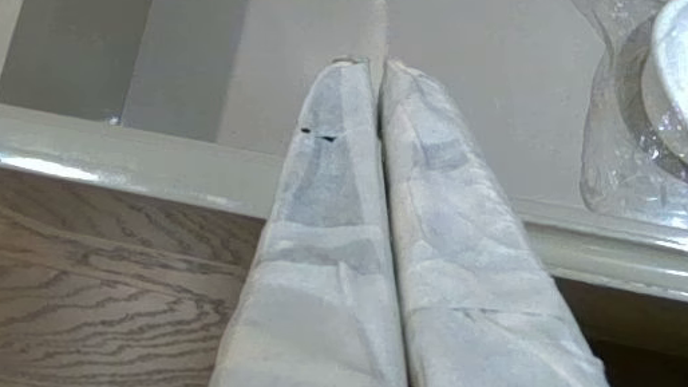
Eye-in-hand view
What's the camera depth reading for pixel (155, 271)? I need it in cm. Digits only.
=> 90.3
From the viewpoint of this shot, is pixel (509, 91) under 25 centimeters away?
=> No.
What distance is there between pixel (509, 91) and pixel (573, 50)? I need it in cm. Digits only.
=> 4.6
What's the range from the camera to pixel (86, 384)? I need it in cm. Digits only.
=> 88.6
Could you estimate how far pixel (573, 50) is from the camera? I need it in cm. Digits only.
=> 52.3
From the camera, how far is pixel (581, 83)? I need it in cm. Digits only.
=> 52.0
